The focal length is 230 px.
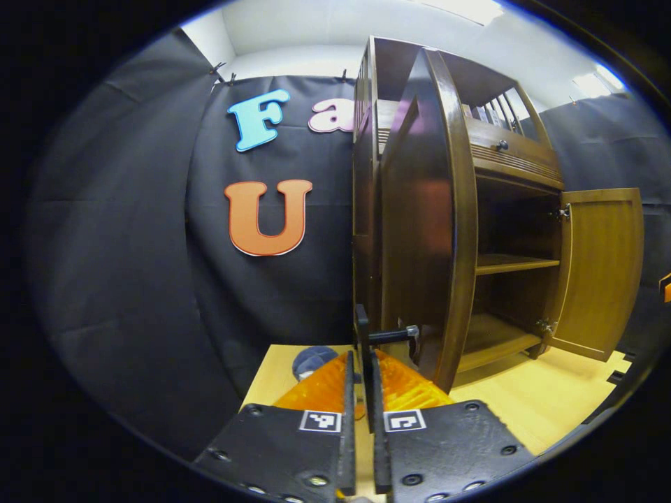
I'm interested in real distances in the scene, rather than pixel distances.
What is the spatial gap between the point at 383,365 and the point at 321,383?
0.038m

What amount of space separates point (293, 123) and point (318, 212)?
16.89 inches

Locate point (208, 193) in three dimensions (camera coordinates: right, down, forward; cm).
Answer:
(-46.2, -23.5, 68.9)

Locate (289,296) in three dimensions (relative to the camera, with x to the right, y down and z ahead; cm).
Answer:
(-16.6, 18.1, 77.4)

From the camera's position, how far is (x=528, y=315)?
49.2 centimetres

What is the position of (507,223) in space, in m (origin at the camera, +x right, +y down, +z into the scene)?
(0.593, -0.119, 0.609)

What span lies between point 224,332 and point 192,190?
0.610 m

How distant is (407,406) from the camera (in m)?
0.068

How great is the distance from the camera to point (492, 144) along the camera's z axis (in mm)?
320

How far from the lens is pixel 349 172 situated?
0.769m

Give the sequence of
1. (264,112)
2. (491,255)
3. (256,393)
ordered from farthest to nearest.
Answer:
(264,112), (491,255), (256,393)

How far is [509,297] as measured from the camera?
0.600m

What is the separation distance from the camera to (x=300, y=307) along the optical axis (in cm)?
78.3

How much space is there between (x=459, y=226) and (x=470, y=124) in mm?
374

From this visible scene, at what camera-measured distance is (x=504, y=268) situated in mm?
346

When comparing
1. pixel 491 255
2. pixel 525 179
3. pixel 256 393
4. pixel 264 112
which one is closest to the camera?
pixel 525 179

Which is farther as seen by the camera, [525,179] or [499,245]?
[499,245]

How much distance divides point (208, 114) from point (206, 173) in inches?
12.33

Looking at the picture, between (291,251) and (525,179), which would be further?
(291,251)

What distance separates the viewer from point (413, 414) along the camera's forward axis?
2.24 inches

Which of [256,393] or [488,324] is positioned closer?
[256,393]

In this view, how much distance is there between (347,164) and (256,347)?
0.869 meters

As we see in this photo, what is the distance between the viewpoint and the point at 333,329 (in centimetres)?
80.1
